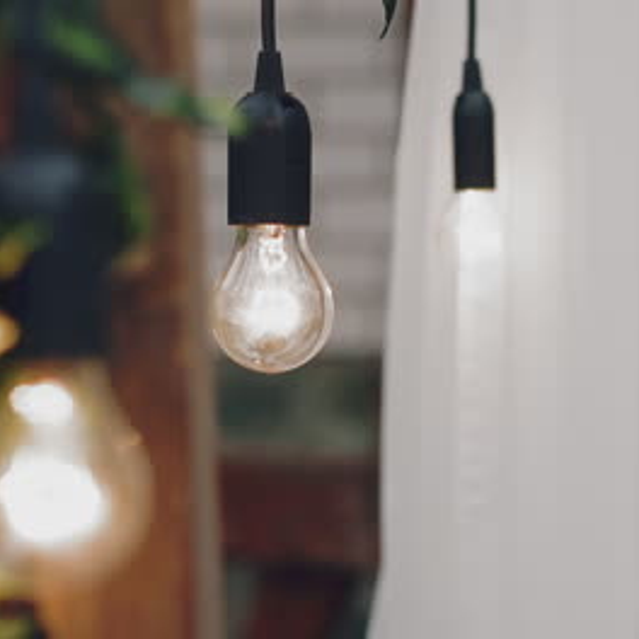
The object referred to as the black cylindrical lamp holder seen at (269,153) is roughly 82 mm long.
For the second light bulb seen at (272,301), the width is 62 mm.
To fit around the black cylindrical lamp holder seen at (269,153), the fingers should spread 39 mm.
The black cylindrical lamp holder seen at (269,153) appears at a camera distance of 886 mm.
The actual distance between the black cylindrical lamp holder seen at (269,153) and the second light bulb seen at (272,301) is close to 109 mm.
